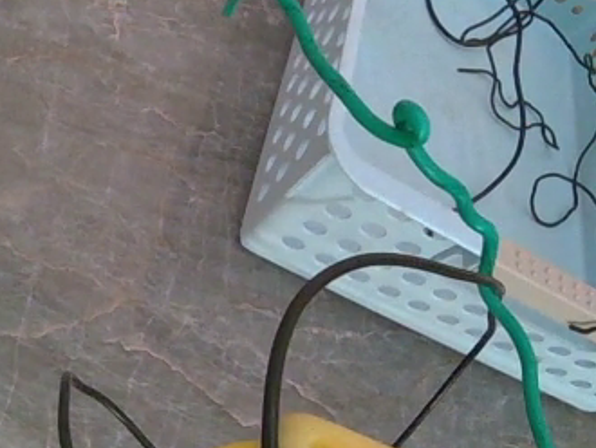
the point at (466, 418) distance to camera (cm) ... 30.7
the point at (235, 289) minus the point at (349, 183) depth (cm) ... 4.9
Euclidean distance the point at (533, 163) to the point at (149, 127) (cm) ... 22.7
